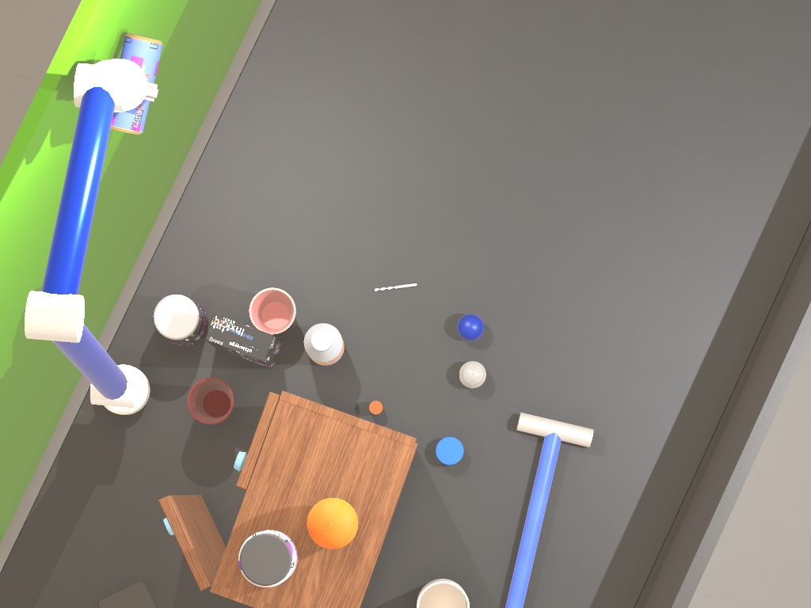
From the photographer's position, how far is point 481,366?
3.25 meters

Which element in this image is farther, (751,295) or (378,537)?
(751,295)

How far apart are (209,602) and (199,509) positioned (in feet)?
0.64

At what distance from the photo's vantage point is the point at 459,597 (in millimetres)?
3247

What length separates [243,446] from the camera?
3.27 m

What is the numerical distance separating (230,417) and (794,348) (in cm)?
83.8

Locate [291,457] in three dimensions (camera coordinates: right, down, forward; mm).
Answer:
(-145, 195, 2812)

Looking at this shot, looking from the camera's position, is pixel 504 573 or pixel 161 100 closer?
pixel 504 573

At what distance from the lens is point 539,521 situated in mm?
3238

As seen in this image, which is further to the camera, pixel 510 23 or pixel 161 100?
pixel 161 100

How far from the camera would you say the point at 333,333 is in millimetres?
3164

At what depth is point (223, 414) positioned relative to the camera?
3.27m

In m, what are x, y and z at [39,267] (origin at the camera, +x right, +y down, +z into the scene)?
(-0.541, -0.054, 3.270)

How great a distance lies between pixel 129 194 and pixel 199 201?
1.449 feet

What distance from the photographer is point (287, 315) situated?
328.2 cm

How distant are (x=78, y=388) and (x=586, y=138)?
4.014 ft

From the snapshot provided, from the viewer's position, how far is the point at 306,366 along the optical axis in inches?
129.14

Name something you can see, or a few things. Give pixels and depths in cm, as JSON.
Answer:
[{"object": "ball", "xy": [470, 327], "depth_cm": 324.5}, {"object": "jar", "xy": [180, 320], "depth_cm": 315.2}]
